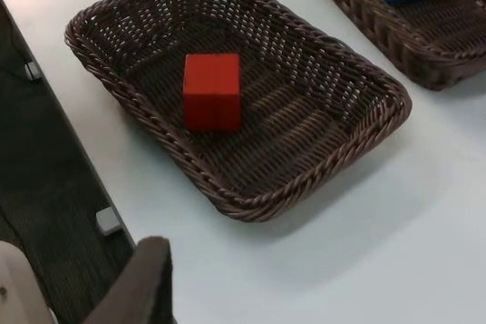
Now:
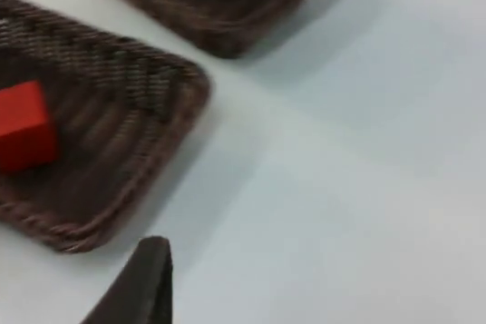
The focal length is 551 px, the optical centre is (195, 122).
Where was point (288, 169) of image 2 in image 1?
[463, 217]
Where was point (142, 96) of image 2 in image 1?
[331, 99]
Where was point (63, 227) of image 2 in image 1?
[230, 192]
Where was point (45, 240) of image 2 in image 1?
[211, 197]
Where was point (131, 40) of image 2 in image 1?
[337, 42]
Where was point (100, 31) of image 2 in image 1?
[307, 25]
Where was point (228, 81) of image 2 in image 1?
[422, 110]
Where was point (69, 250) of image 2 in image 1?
[230, 215]
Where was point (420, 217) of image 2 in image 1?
out of view
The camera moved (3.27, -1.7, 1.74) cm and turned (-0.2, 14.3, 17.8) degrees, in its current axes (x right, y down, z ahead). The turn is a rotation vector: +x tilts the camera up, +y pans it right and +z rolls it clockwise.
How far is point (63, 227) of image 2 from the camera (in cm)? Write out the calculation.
Same point in image 1: (230, 192)
Lens distortion: small
Corrected for the turn = (230, 192) rotated by (0.2, -14.3, -17.8) degrees = (113, 198)
Parallax in x = 113 − 63 = 50 px
Pixels from centre = 113 − 195 = -82 px
Depth = (focal length × move right − pixels from centre × move ahead) ÷ parallax = (551 × 3.27 − (-82) × 1.74) ÷ 50 = (1801.77 − (-142.68)) ÷ 50 = 1944.45 ÷ 50 = 38.9 cm
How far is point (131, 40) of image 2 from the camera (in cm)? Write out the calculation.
Same point in image 1: (337, 42)
Lens distortion: small
Corrected for the turn = (337, 42) rotated by (0.2, -14.3, -17.8) degrees = (168, 25)
Parallax in x = 168 − 131 = 37 px
Pixels from centre = 168 − 195 = -27 px
Depth = (focal length × move right − pixels from centre × move ahead) ÷ parallax = (551 × 3.27 − (-27) × 1.74) ÷ 37 = (1801.77 − (-46.98)) ÷ 37 = 1848.75 ÷ 37 = 50.0 cm
